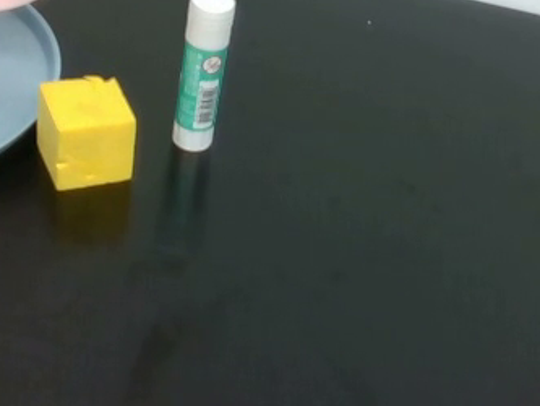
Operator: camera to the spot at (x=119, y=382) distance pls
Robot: 32.4 cm
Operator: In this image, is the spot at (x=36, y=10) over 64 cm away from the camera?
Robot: No
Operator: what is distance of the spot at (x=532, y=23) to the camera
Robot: 53.9 cm
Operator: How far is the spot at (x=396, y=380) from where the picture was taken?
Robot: 34.5 cm
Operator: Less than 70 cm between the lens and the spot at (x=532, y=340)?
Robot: Yes
